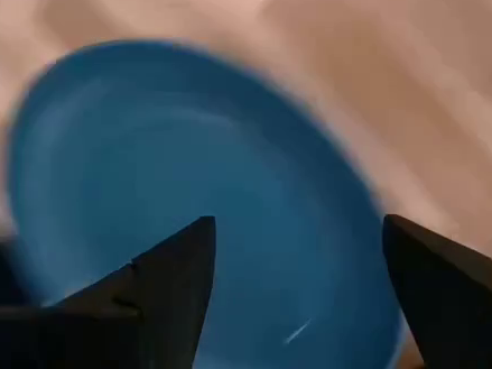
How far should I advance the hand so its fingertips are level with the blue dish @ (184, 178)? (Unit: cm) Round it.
10
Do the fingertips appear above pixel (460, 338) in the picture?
yes
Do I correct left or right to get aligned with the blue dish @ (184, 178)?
left
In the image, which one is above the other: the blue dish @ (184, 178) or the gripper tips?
the blue dish @ (184, 178)
